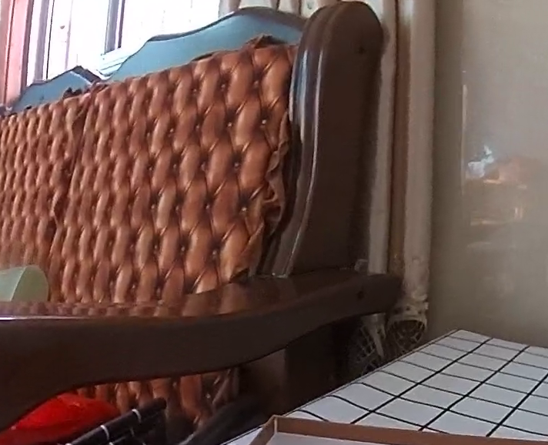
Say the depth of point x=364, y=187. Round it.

It's roughly 74 cm from the lens.

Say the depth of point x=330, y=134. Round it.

It's roughly 66 cm from the lens.

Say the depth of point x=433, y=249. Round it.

It's roughly 74 cm from the lens.

